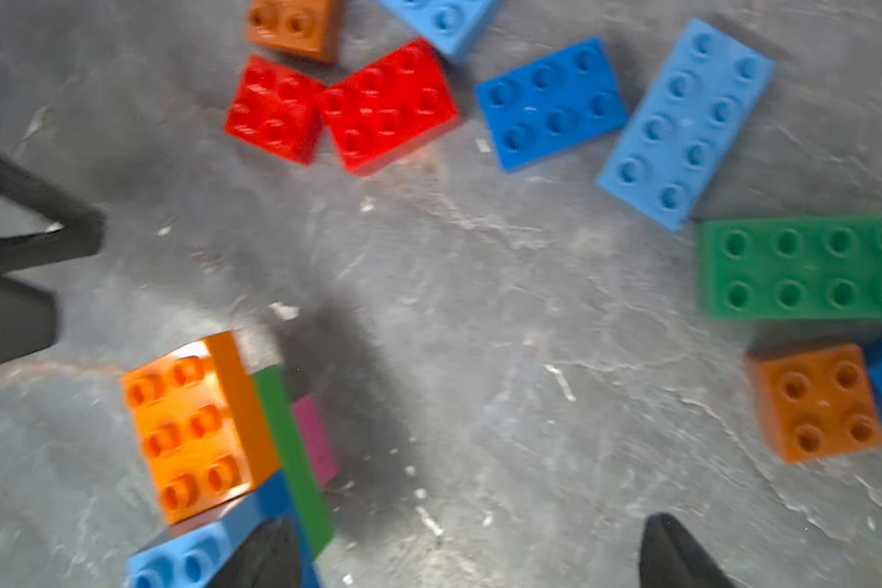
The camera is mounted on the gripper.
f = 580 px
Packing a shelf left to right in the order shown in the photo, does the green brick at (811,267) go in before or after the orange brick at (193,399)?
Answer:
after
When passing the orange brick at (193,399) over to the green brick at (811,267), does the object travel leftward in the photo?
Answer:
no
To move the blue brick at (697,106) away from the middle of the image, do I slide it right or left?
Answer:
right
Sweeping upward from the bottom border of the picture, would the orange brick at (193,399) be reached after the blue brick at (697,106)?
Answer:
no
